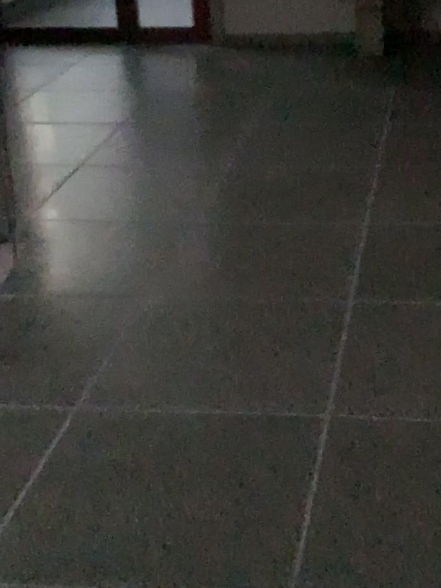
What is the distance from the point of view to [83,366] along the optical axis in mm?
3078

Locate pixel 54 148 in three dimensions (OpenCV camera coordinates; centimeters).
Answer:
(-79, -70, 499)

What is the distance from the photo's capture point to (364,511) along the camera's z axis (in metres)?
2.36

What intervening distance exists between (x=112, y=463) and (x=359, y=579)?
732mm

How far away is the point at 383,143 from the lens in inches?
186

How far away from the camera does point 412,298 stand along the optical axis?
130 inches

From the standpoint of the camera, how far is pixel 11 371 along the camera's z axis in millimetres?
3078

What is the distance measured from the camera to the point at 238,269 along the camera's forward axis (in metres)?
3.61

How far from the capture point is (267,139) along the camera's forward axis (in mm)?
4906

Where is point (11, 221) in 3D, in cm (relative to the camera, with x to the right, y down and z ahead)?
(-82, -29, 415)

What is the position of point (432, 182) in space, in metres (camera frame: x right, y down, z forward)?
(0.88, -0.46, 4.23)

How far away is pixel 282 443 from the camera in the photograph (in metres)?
2.63

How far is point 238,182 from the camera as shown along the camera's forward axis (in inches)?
173
